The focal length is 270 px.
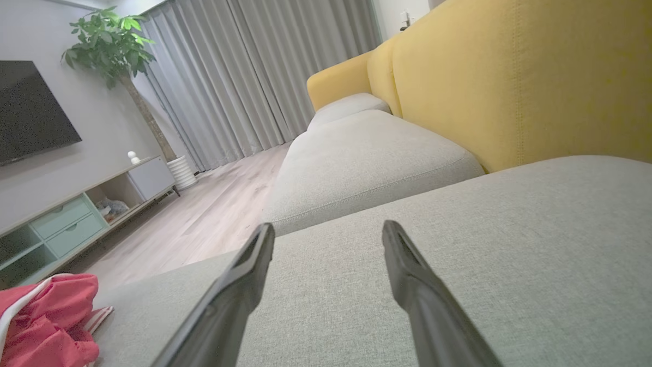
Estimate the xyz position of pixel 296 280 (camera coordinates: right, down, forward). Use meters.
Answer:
(-0.036, 0.116, 0.313)

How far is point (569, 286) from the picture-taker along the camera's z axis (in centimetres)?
20.0

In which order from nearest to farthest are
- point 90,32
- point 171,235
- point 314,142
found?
point 314,142 → point 171,235 → point 90,32

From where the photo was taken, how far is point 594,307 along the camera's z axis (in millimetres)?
180

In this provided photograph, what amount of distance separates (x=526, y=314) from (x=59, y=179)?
3.037 meters

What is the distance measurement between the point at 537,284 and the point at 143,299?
52.3 centimetres

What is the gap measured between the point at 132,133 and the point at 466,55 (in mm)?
3494

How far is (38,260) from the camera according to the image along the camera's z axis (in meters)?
1.642

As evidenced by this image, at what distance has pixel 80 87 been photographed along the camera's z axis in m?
2.588

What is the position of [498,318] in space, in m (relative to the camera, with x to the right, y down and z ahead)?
(0.133, 0.103, 0.195)

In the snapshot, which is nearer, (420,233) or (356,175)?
(420,233)

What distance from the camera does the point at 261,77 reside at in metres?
3.557

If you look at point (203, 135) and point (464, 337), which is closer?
point (464, 337)

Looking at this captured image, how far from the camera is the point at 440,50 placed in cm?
75.5

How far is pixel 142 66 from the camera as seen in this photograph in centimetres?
287.0

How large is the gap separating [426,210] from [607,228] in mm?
183

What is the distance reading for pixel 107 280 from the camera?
1526 mm

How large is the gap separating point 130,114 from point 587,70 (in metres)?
3.811

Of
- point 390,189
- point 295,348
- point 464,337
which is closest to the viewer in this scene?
point 464,337

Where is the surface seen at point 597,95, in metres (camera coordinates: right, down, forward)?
(0.472, -0.154, 0.463)

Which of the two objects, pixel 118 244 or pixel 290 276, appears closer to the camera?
pixel 290 276

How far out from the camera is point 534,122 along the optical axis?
0.498 meters

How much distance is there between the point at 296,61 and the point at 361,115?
8.011 ft
